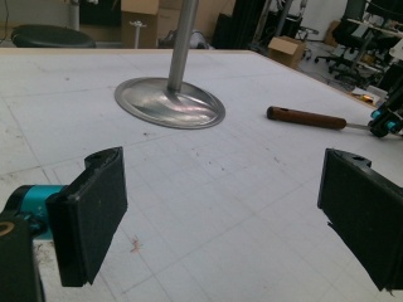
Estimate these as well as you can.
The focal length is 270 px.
Q: Quick one: depth of the spot at pixel (287, 129)?
a) 17.5 cm b) 38.2 cm
A: b
Q: How far into the scene is the spot at pixel (309, 130), counting from the camera?
a) 66.2 cm b) 39.6 cm
A: b
Q: Tell me the distance from the viewpoint to the spot at pixel (330, 174).
a) 9.7 cm b) 6.2 cm
A: a
Q: Please compute the straight-line distance between the spot at pixel (343, 272) and the spot at pixel (309, 130).
a) 23.5 cm b) 10.8 cm
A: a
Q: Which has the larger depth value, the spot at pixel (247, 67) or the spot at pixel (280, 131)?
a) the spot at pixel (247, 67) b) the spot at pixel (280, 131)
A: a
